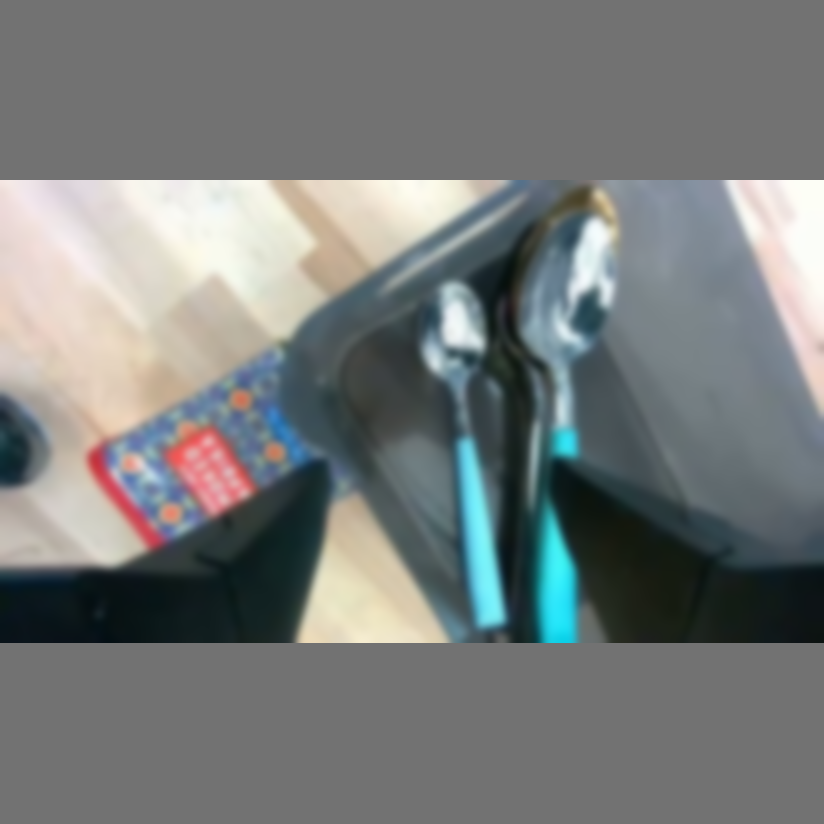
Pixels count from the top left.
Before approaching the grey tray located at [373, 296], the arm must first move 0.027 metres to the left and 0.036 metres up.
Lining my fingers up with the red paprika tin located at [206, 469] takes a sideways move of 0.092 metres to the left.
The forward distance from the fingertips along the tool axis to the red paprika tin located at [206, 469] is 0.053 metres.
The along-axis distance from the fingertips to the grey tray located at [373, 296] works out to 0.102 metres.
